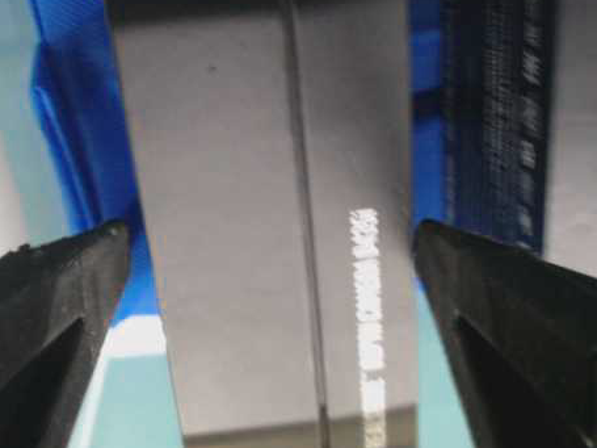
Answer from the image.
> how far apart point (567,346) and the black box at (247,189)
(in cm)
6.7
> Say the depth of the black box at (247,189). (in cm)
14.8
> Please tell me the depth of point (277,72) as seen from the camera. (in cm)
13.7
